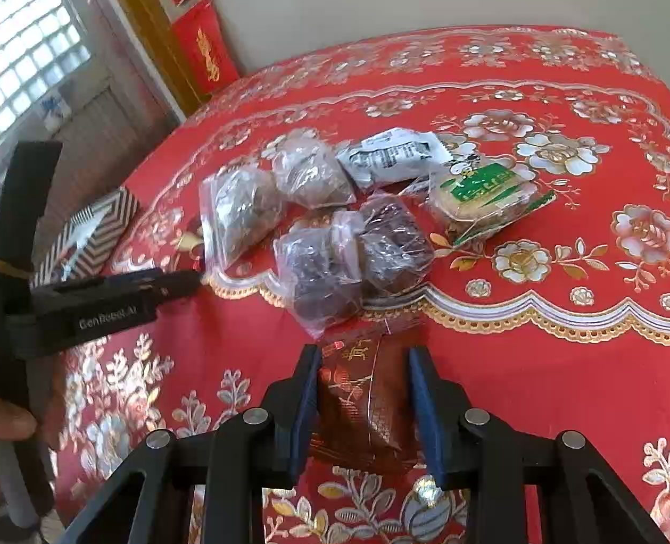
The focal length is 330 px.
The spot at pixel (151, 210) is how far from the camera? 35.6 cm
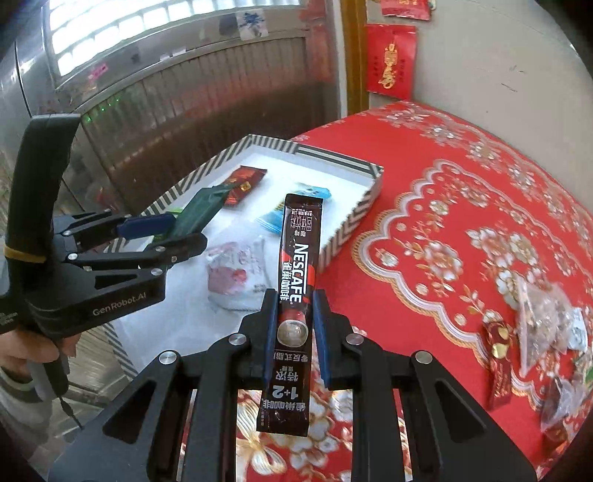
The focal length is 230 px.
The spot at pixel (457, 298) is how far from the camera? 17.0 cm
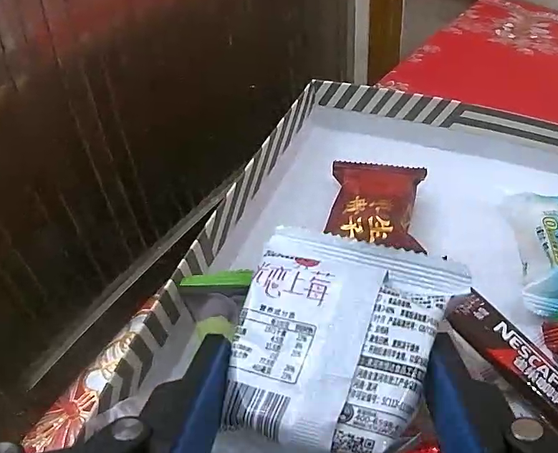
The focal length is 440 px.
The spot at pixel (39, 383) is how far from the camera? 40.9 cm
